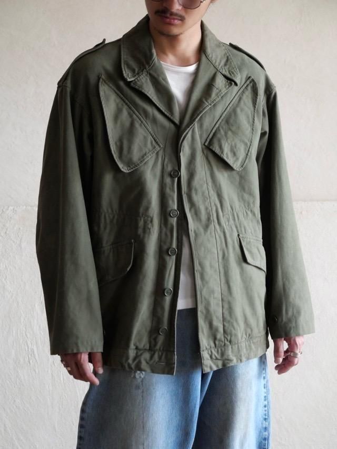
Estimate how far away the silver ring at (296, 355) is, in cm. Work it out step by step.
Endpoints: (289, 354), (302, 353)
Real size ≈ 3.1 cm
Apparent size = √((302 − 289)² + (354 − 353)²) = 13 px
Focal length ≈ 1240 px
Depth = focal length × real size ÷ apparent size = 1240 × 3.1 ÷ 13 = 295.7 cm
